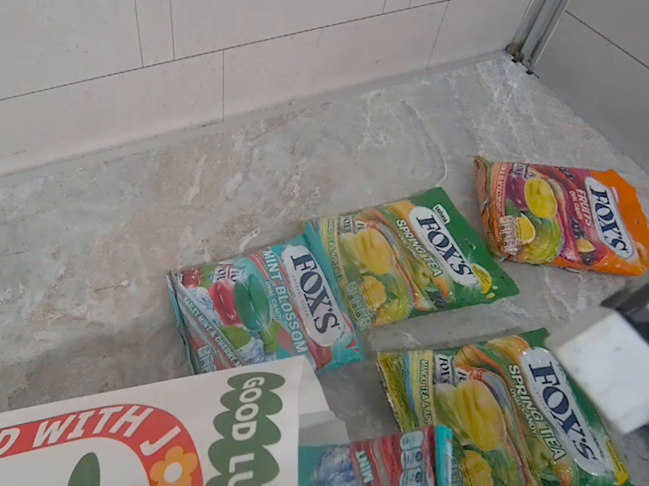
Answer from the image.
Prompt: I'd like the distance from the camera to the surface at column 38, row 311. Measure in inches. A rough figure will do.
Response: 16in.

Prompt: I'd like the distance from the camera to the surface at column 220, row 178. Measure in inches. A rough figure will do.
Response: 22in.

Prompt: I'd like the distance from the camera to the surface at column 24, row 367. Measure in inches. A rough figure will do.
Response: 15in.

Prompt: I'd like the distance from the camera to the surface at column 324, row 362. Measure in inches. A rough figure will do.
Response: 16in.

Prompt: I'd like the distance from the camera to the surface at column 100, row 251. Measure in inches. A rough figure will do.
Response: 18in.

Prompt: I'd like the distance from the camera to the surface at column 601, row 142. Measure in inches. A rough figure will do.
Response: 28in.

